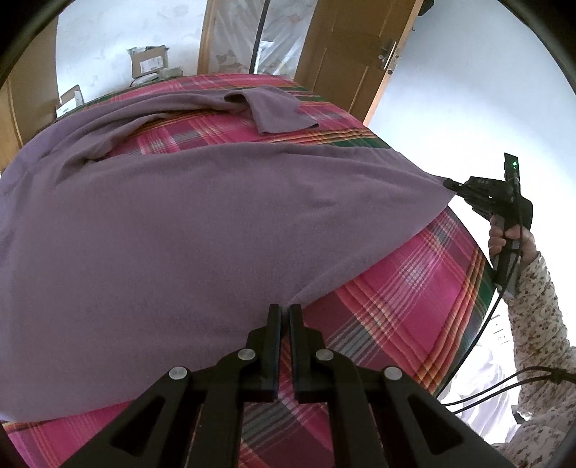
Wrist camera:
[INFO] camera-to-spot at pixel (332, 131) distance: 311 mm.
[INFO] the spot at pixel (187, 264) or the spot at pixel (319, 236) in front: The spot at pixel (187, 264).
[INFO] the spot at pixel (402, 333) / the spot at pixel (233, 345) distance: 125 mm.
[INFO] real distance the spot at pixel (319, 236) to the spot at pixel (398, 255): 85 mm.
